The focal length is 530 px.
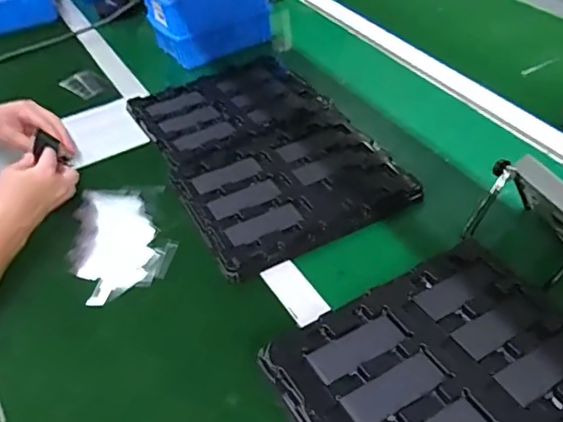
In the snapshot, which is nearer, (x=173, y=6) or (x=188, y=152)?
(x=188, y=152)

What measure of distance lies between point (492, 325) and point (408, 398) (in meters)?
0.114

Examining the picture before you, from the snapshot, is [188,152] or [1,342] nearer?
[1,342]

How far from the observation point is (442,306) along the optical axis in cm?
51.4

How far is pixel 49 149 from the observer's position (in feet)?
2.418

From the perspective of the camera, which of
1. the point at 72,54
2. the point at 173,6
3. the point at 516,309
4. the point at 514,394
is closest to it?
the point at 514,394

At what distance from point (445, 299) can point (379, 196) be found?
184 mm

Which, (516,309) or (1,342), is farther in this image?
(1,342)

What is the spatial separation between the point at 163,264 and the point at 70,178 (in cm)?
18.3

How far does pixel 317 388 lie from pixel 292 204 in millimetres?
276

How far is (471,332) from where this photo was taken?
48.2 centimetres

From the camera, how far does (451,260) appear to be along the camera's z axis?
0.558m

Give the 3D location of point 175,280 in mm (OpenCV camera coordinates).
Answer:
(-119, 82, 618)

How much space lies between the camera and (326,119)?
2.635 feet

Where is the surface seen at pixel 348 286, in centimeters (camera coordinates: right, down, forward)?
(7.8, 8.6, 59.0)

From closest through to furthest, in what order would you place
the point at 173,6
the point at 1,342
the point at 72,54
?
the point at 1,342
the point at 173,6
the point at 72,54

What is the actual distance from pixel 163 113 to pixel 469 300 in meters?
0.583

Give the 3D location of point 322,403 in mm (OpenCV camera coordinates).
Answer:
(37, 171, 449)

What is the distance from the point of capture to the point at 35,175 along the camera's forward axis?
68.2cm

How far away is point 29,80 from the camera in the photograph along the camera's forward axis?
3.890 feet

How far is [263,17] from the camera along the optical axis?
3.357 feet

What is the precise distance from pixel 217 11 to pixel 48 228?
0.488m

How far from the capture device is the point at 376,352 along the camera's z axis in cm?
48.4
